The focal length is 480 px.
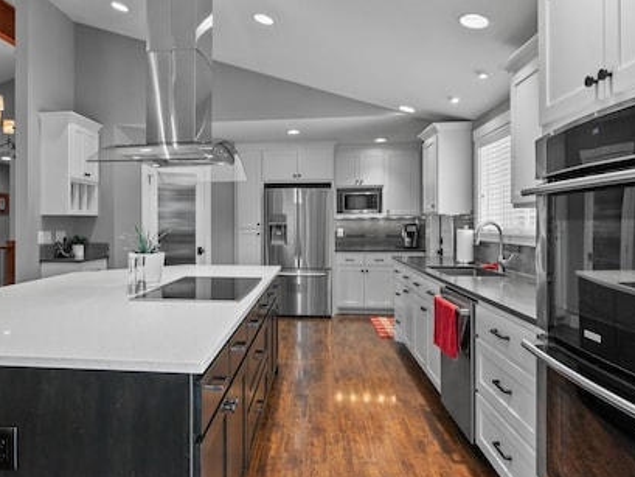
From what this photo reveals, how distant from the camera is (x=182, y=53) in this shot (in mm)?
2818

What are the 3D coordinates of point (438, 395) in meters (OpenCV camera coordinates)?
(0.86, 1.14, 3.68)

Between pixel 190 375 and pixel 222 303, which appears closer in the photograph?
pixel 190 375

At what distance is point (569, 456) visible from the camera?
1.65 meters

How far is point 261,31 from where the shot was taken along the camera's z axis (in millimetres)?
3976

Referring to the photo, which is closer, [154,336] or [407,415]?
[154,336]

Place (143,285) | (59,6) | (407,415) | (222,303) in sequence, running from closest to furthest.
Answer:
(222,303)
(143,285)
(407,415)
(59,6)

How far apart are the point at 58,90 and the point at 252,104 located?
2083mm

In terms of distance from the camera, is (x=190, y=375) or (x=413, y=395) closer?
(x=190, y=375)

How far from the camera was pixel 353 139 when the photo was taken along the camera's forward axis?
21.4 feet

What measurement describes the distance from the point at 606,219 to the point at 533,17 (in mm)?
1848

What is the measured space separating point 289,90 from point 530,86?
120 inches

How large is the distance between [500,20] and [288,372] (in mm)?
2989

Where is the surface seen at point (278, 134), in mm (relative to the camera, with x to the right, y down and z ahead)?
(-517, -1347, 6087)

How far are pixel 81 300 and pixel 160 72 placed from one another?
4.85 ft

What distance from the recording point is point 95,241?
505 cm

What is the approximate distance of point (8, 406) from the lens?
1328 mm

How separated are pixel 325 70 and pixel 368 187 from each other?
2496mm

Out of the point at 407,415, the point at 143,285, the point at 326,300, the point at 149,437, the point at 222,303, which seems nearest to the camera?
the point at 149,437

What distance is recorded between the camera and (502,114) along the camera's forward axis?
4114 millimetres

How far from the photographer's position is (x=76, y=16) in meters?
4.79

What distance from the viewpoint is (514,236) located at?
372cm

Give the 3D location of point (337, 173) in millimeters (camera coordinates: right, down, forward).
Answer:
(260, -931, 6802)
